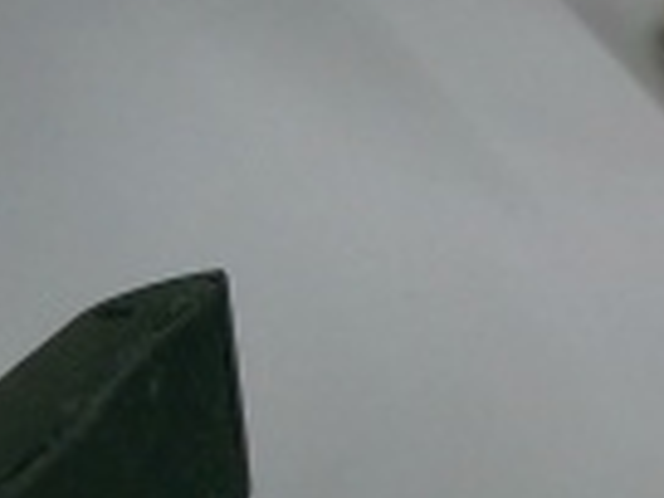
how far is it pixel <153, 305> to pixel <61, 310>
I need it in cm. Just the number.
8.7
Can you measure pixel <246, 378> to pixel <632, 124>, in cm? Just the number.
13.6
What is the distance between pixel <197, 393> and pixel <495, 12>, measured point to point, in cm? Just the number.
20.5
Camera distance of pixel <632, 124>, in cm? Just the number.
26.6
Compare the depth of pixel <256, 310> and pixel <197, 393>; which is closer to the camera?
pixel <197, 393>
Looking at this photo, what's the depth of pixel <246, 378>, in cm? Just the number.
17.8
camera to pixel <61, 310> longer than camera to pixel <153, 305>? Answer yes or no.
yes
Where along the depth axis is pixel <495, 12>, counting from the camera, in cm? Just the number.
27.7
